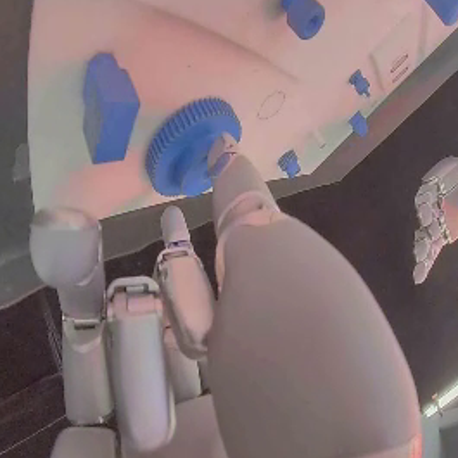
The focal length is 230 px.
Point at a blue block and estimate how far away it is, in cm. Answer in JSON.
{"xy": [109, 102], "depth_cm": 5.5}
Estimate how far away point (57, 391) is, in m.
0.471
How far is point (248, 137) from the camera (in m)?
0.175
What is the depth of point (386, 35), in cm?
14.3
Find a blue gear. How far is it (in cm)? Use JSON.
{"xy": [192, 146], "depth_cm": 11.7}
